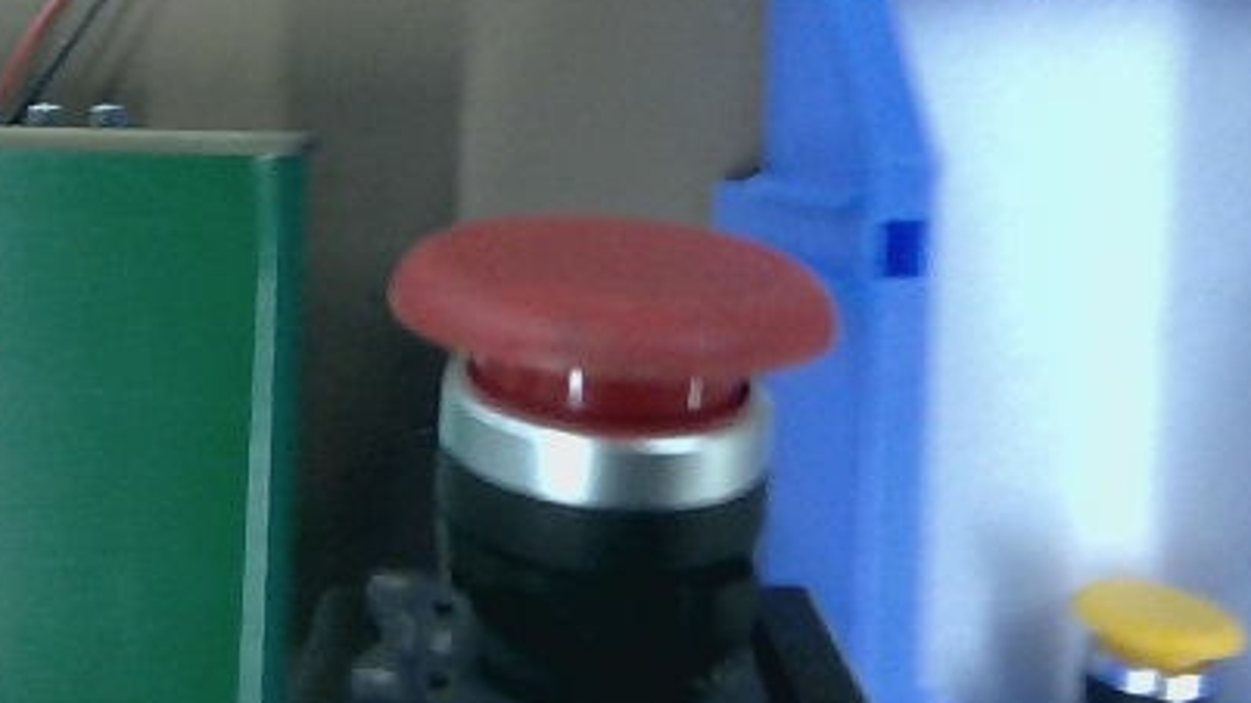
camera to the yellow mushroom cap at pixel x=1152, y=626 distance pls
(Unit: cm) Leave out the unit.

34.8

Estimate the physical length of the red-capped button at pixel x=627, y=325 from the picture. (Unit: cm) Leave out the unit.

4.1

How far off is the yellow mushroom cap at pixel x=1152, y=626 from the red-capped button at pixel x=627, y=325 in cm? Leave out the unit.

28.5

